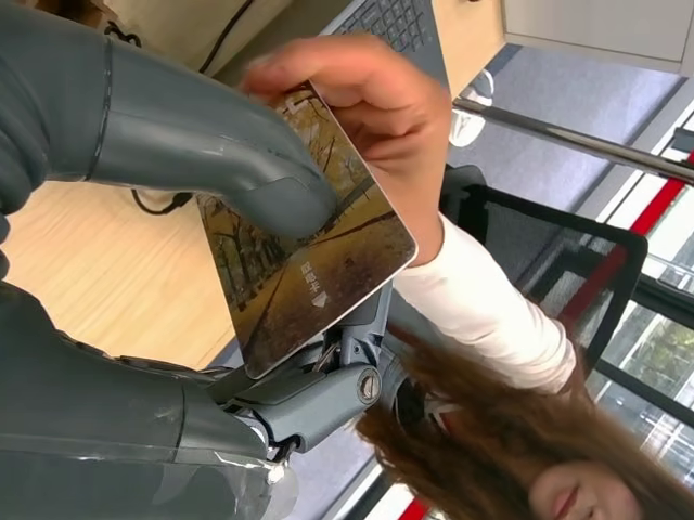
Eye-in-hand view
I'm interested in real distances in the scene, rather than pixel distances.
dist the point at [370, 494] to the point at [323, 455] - 80.8 centimeters
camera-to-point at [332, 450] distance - 272.1 centimeters
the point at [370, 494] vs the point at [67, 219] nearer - the point at [67, 219]
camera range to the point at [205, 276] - 53.2 centimeters
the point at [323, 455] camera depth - 268.5 centimeters
